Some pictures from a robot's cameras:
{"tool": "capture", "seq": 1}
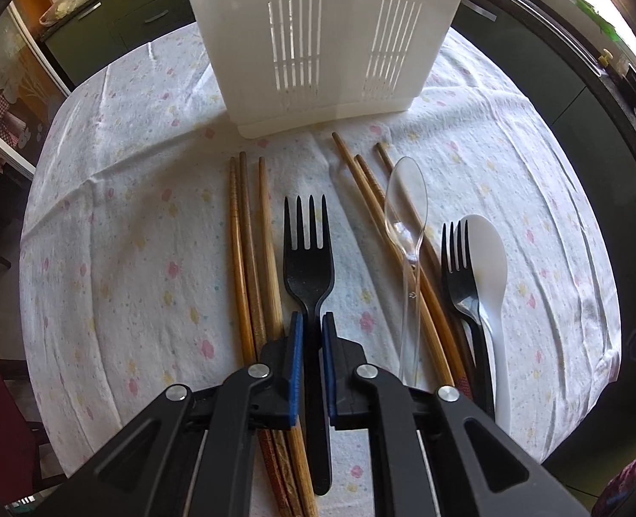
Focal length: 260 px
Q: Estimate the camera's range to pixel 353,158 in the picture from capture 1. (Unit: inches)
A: 6.2 in
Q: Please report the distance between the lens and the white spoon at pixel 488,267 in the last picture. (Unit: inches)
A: 5.5 in
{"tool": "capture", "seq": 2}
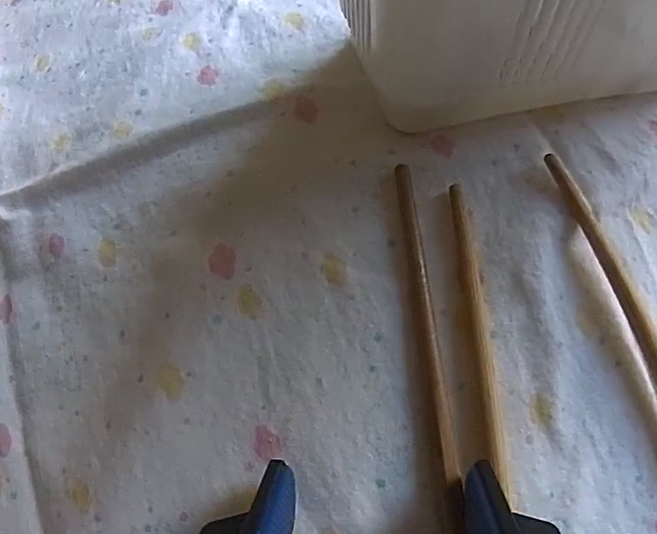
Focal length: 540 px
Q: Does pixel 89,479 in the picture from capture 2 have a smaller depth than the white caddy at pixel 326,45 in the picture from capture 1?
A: no
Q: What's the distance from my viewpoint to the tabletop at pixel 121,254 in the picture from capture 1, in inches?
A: 5.4 in
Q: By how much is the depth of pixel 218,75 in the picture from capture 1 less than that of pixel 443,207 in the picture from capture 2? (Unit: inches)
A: 1.8 in
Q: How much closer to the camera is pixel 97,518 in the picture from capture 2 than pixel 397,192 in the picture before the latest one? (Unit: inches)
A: 1.0 in
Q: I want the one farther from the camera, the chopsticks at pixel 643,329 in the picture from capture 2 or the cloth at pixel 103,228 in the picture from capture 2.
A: the cloth
